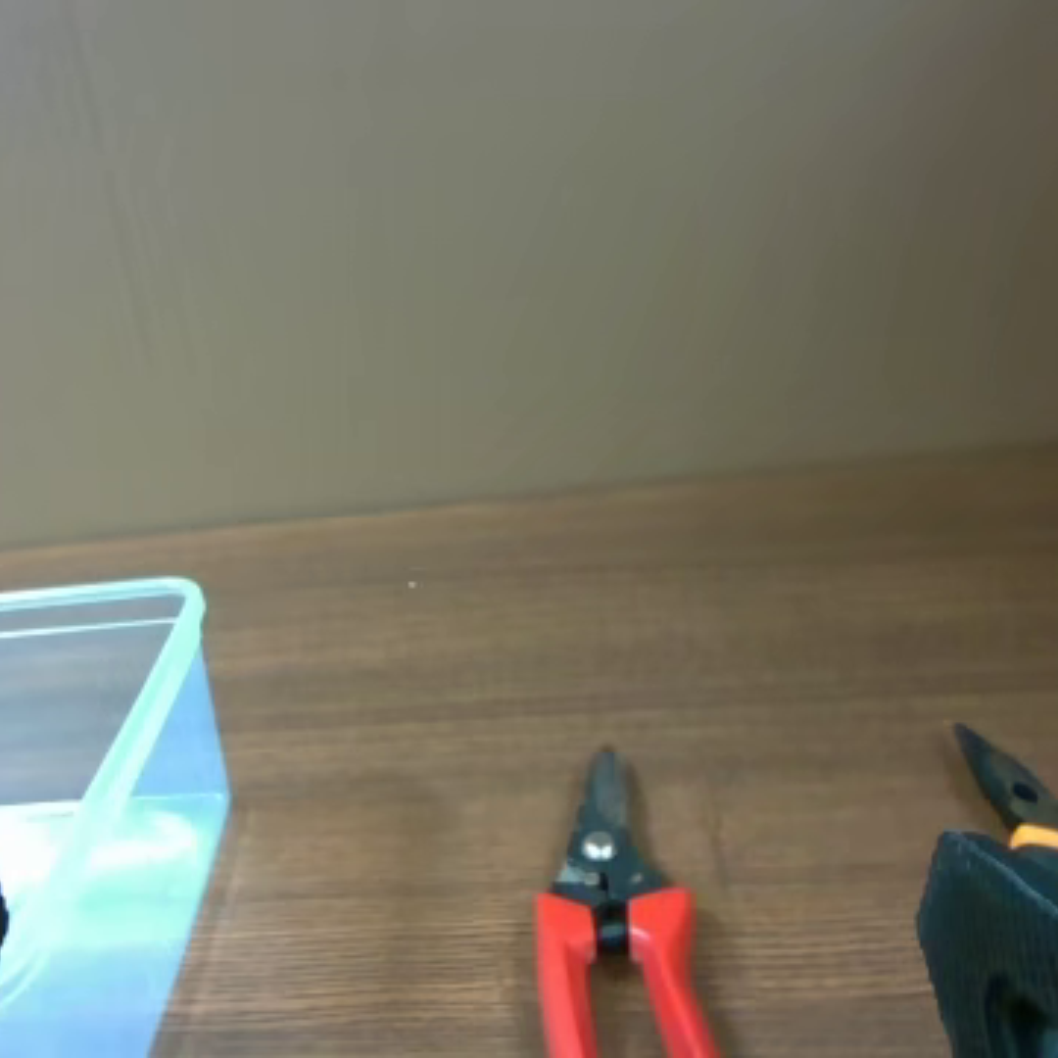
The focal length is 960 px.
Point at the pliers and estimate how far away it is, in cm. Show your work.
Pixel: (612, 909)
Edge pixels: (536, 923), (689, 898)
Apparent size = √((689 - 536)² + (923 - 898)²) = 155 px
Actual size ≈ 4.9 cm
Depth = focal length × actual size / apparent size = 960 × 4.9 / 155 = 30.3 cm
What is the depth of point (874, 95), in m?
0.529
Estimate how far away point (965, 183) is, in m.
0.547
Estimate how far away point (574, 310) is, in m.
0.585
